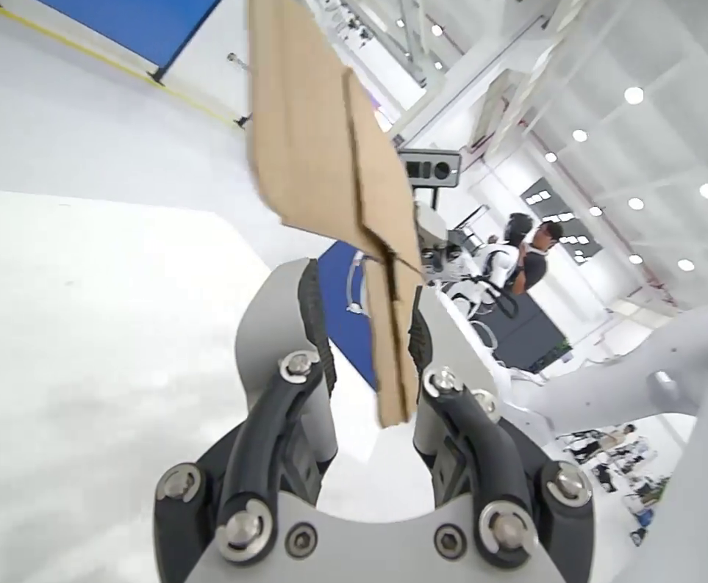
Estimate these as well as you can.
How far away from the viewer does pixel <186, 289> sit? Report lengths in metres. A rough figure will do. 0.56 metres
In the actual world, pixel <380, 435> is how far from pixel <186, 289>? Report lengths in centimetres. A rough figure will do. 45 centimetres
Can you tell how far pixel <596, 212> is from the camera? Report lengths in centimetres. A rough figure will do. 751 centimetres
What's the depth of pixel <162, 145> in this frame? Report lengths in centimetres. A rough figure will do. 245 centimetres
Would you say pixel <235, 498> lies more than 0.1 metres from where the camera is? nope
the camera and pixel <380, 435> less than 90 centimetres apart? yep
